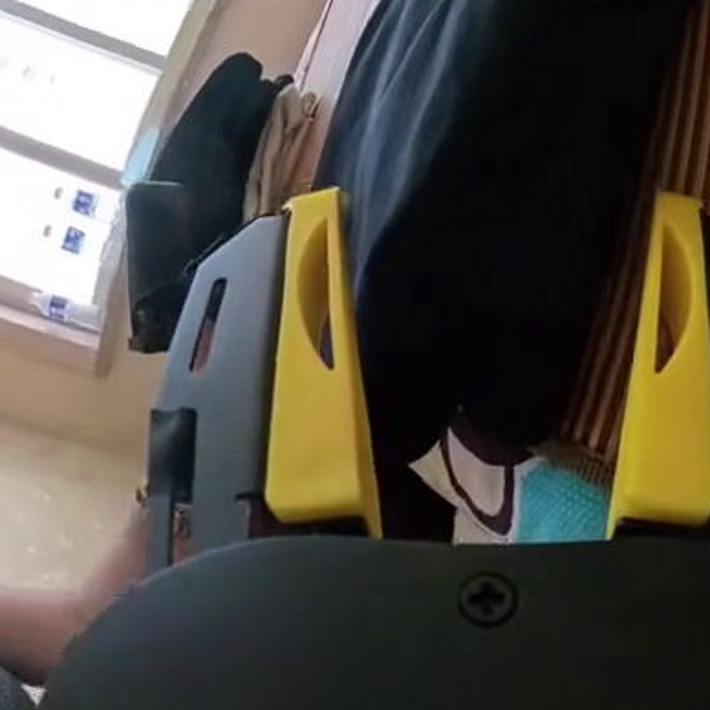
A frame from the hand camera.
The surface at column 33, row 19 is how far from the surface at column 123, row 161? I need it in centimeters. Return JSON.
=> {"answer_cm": 64}
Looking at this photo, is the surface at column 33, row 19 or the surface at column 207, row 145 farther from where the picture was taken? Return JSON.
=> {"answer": "surface at column 33, row 19"}
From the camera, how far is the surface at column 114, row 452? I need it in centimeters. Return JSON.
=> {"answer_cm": 179}
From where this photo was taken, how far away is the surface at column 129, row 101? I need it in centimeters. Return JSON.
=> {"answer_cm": 158}
